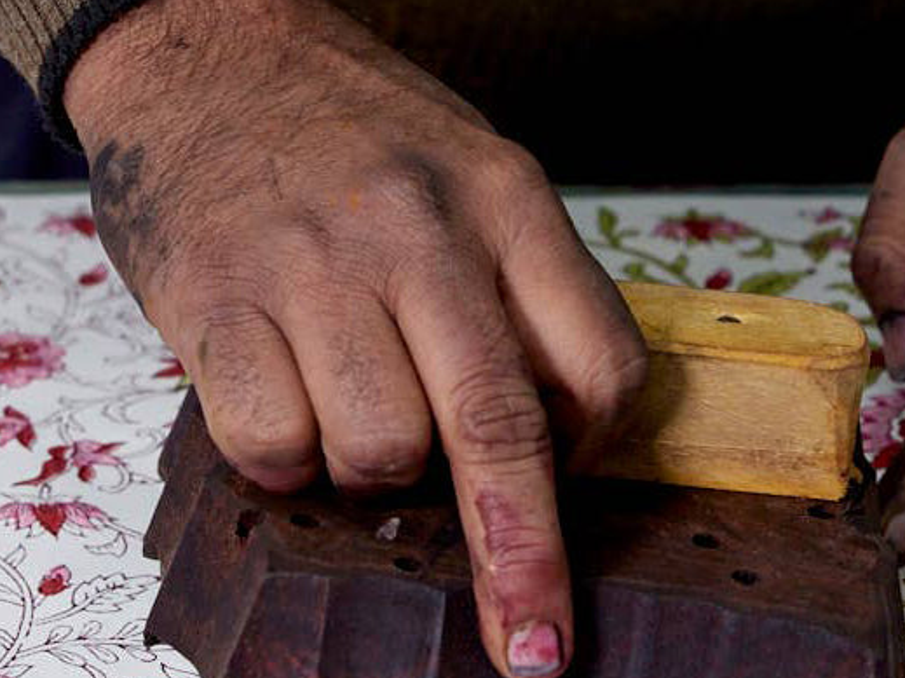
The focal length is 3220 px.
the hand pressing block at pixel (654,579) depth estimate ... 0.686 m
